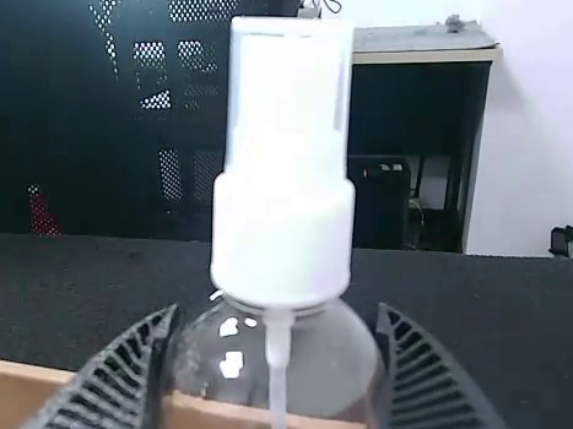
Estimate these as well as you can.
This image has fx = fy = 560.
[request] Tell me how far it is between point (400, 271) and point (377, 147). In cm, please.
[reply] 150.4 centimetres.
[request] Give the depth of point (476, 144) relative to the camera. In cm, please.
[reply] 169.9 centimetres.
[request] Does point (400, 271) or point (377, 147) sit farther from the camera?
[reply] Point (377, 147).
[request] Say the depth of point (455, 167). In cm, please.
[reply] 178.1 centimetres.
[request] Point (44, 424) vs point (503, 300): is the first one farther from the camera? (Y/N)
[reply] N.
[request] How far is point (44, 424) from point (249, 12), in cm?
[reply] 39.3 centimetres.
